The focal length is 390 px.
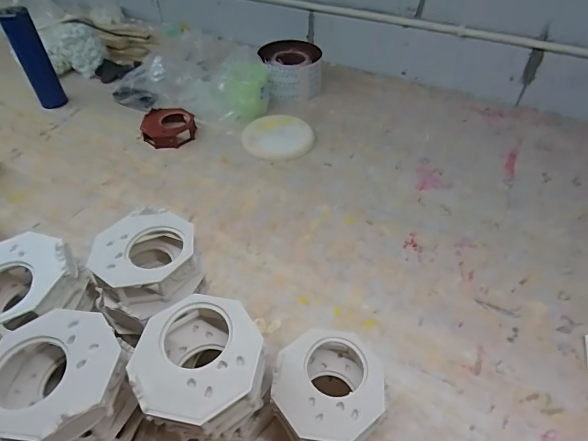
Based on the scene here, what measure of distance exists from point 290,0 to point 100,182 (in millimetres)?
822

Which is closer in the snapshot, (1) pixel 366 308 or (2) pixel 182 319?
(2) pixel 182 319

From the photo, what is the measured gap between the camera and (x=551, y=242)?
70.3cm

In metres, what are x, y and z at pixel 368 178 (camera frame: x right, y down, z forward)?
(0.159, -0.090, 0.835)

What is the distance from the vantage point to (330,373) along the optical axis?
1.525ft

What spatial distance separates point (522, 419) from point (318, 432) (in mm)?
291

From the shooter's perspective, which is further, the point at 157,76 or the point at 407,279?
the point at 157,76

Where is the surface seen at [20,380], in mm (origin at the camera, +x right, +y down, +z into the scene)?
(-270, 158, 385)

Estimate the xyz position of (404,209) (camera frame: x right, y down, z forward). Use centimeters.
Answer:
(21.6, -2.1, 76.4)

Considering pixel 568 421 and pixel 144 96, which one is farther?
pixel 144 96

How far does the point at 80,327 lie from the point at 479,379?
50.0 centimetres

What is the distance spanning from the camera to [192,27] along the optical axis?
4.615 ft

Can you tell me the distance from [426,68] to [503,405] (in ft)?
2.98

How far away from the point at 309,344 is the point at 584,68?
38.35 inches

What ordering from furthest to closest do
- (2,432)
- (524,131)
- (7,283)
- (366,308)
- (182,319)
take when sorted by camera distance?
(524,131) → (366,308) → (7,283) → (182,319) → (2,432)

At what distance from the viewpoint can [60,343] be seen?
1.222 ft

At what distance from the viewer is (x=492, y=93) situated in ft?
3.51

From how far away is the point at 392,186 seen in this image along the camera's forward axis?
814 mm

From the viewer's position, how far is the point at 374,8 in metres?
1.07

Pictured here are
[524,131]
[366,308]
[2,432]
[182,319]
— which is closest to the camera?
[2,432]

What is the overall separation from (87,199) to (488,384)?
77.6cm

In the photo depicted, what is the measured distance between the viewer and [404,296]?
24.45 inches

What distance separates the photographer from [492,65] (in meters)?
1.03
